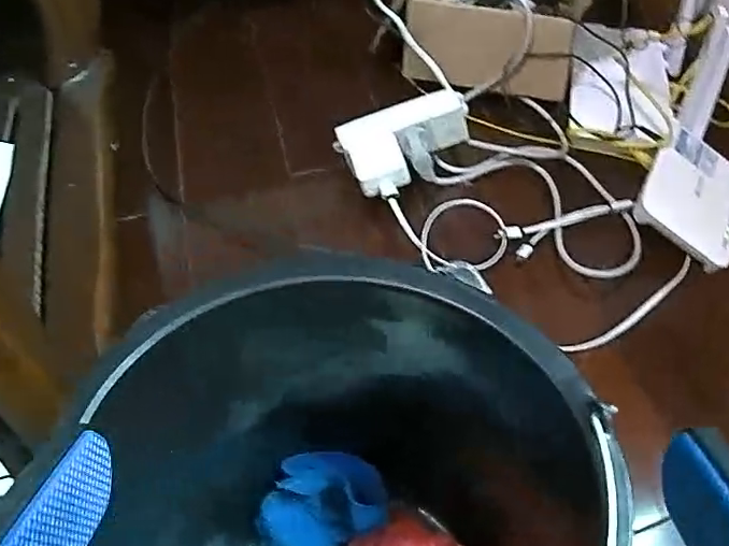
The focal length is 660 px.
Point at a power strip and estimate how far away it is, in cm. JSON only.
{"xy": [398, 141], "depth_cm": 65.7}
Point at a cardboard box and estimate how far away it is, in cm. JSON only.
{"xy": [506, 4], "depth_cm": 76.3}
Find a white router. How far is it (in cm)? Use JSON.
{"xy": [694, 196], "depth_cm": 61.5}
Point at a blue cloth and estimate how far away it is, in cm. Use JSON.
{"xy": [320, 500], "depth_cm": 42.2}
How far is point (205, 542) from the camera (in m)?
0.38
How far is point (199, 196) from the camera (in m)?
0.68
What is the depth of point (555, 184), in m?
0.67
